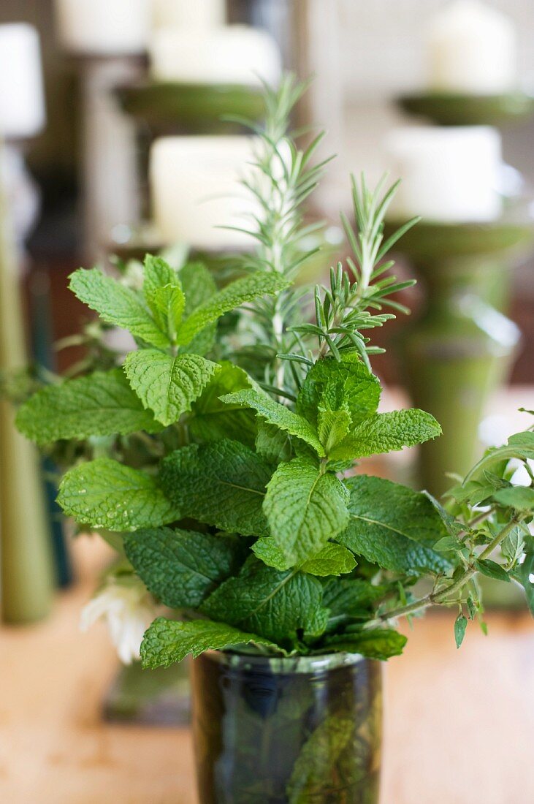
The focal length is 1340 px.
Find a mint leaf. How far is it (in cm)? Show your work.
Location: (85, 410)
Endpoints: (17, 416), (142, 405)
Size in pixels = sqrt((142 - 17)^2 + (416 - 405)^2) = 125 px
Actual size ≈ 5.3 cm
Depth = focal length * actual size / size in pixels = 1340 * 5.3 / 125 = 56.8 cm
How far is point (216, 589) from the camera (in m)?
0.56
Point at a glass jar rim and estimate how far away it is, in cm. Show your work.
Location: (284, 661)
Endpoints: (202, 655), (372, 660)
Size in pixels = sqrt((372 - 202)^2 + (660 - 655)^2) = 170 px
Actual size ≈ 7.2 cm
Depth = focal length * actual size / size in pixels = 1340 * 7.2 / 170 = 56.8 cm
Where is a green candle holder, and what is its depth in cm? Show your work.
Location: (191, 107)
Endpoints: (121, 105), (264, 109)
Size in pixels = sqrt((264 - 121)^2 + (109 - 105)^2) = 143 px
Actual size ≈ 10.4 cm
Depth = focal length * actual size / size in pixels = 1340 * 10.4 / 143 = 97.5 cm
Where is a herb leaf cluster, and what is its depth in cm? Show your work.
Location: (270, 444)
Endpoints: (158, 259), (395, 653)
Size in pixels = sqrt((395 - 158)^2 + (653 - 259)^2) = 460 px
Actual size ≈ 18.9 cm
Depth = focal length * actual size / size in pixels = 1340 * 18.9 / 460 = 55.1 cm
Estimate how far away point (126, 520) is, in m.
0.54
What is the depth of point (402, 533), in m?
0.55
